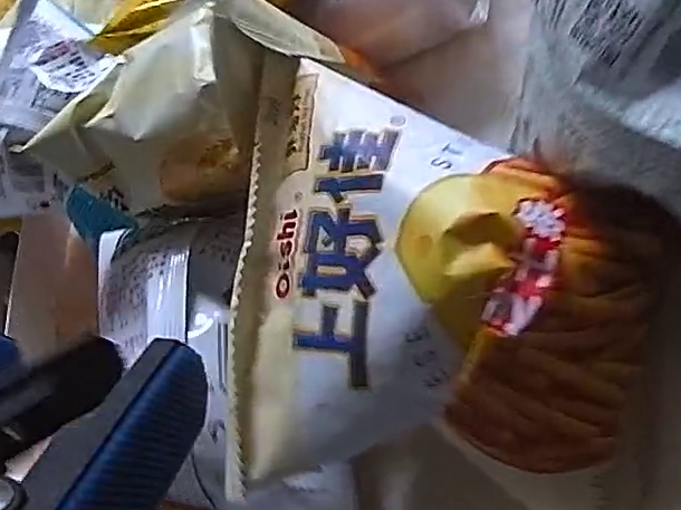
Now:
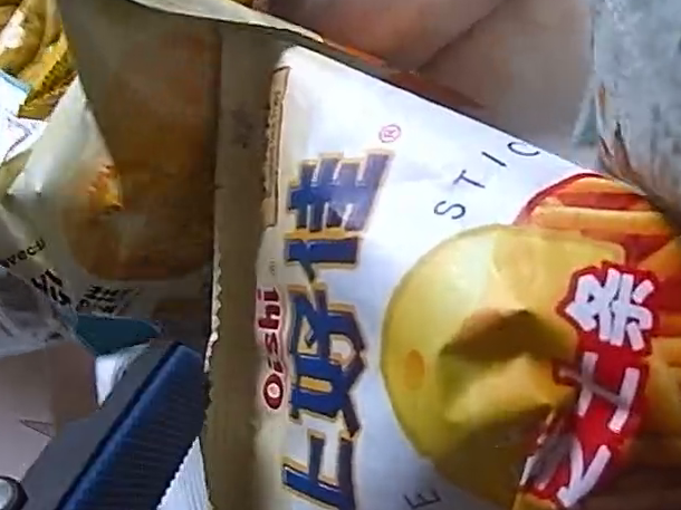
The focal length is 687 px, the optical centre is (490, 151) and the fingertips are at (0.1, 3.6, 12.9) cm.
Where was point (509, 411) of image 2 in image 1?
[481, 270]
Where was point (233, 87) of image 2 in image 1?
[270, 83]
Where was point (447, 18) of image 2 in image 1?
[415, 38]
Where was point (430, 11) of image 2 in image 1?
[405, 32]
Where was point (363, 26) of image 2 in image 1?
[357, 31]
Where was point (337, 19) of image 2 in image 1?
[340, 23]
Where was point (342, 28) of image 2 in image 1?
[343, 30]
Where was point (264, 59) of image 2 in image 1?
[293, 68]
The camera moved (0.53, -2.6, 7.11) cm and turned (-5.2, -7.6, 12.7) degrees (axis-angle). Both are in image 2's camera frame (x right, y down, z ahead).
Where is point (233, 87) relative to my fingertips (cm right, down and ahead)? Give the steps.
Match in image 1: (270, 83)
Lens distortion: significant, but it mostly cancels in the depth
With the camera's turn undone = (270, 83) rotated by (5.2, 7.6, -12.7) degrees = (349, 62)
Shift in x = 349 - 233 = 116 px
Pixels from centre = 349 - 490 = -141 px
Depth = (focal length · move right - pixels from centre · move ahead) / shift = (687 · 0.53 - (-141) · 7.11) / 116 = (364.11 - (-1002.51)) / 116 = 1366.62 / 116 = 11.8 cm
Right of the camera ≈ -4.6 cm
Down from the camera ≈ -1.2 cm
Offset = (right, down, depth) - fingertips = (-4.6, -1.2, 11.8) - (0.1, 3.6, 12.9) = (-4.7, -4.8, -1.1) cm
If I closed now, would that point be between the fingertips? no
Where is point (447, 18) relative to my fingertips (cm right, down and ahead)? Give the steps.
Match in image 1: (415, 38)
Lens distortion: small
With the camera's turn undone = (415, 38) rotated by (5.2, 7.6, -12.7) degrees = (475, -16)
Shift in y = -16 - 18 = -34 px
Pixels from centre = -16 - 151 = -167 px
Depth = (focal length · move down - pixels from centre · move ahead) / shift = (687 · (-2.6) - (-167) · 7.11) / (-34) = (-1786.2 - (-1187.37)) / (-34) = -598.83 / (-34) = 17.6 cm
Right of the camera = (x - centre x) · depth / focal length = (447 - 490) · 17.6 / 687 = -1.1 cm
Down from the camera = (y - centre y) · depth / focal length = (18 - 151) · 17.6 / 687 = -3.4 cm
Offset = (right, down, depth) - fingertips = (-1.1, -3.4, 17.6) - (0.1, 3.6, 12.9) = (-1.2, -7.0, 4.7) cm
If I closed now, would that point be between the fingertips? no
